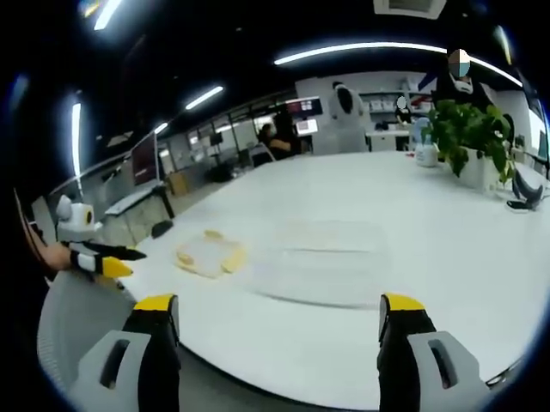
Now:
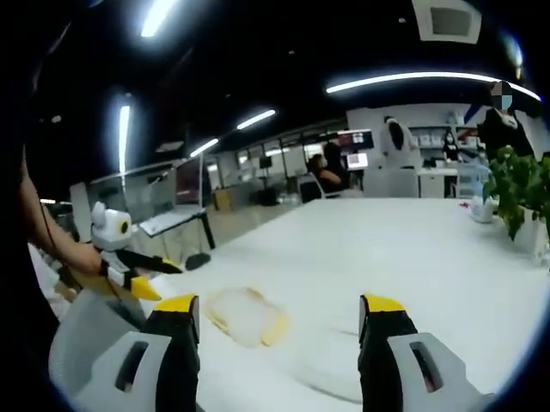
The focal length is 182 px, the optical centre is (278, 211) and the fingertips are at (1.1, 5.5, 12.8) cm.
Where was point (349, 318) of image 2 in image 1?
[304, 240]
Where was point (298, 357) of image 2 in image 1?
[259, 276]
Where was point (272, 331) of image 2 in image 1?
[233, 262]
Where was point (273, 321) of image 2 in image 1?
[233, 253]
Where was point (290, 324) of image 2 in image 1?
[248, 252]
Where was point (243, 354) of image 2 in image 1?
[210, 284]
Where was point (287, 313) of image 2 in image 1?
[246, 245]
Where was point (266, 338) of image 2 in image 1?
[229, 267]
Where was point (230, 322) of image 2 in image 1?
[195, 262]
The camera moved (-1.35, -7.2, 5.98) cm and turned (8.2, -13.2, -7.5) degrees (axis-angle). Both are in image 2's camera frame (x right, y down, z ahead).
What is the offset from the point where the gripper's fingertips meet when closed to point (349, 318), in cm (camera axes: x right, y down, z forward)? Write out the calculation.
In image 1: (304, 240)
Lens distortion: too large to triangulate
Depth by eye ~ 25.5 cm
Right of the camera ~ 12.1 cm
Down from the camera ~ 18.3 cm
Offset = (right, down, depth) - fingertips = (12.1, 18.3, 25.5) - (1.1, 5.5, 12.8) = (11.0, 12.8, 12.7) cm
Would the fingertips close on that exact spot? no
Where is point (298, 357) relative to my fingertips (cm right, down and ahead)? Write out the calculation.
In image 1: (259, 276)
Lens distortion: too large to triangulate
Depth by eye ~ 20.1 cm
Right of the camera ~ 2.9 cm
Down from the camera ~ 21.2 cm
Offset = (right, down, depth) - fingertips = (2.9, 21.2, 20.1) - (1.1, 5.5, 12.8) = (1.8, 15.7, 7.3) cm
Would the fingertips close on that exact spot? no
